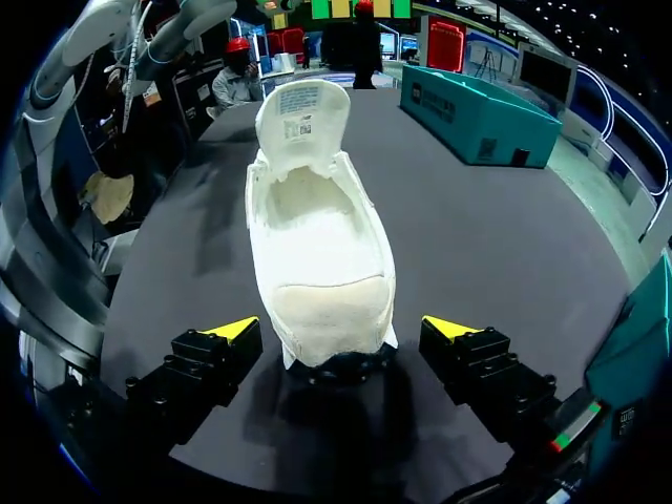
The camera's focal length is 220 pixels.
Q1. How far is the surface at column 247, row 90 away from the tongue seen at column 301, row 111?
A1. 191.9 centimetres

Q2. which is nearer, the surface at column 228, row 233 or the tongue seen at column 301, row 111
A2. the tongue seen at column 301, row 111

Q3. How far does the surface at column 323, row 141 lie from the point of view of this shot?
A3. 17.2 centimetres

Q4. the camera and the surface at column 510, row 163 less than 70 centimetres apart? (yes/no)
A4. yes

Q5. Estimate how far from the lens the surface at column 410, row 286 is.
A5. 20.8 centimetres

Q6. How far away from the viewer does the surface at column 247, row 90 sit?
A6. 145.4 centimetres

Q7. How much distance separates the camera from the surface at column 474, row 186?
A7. 31.0 centimetres

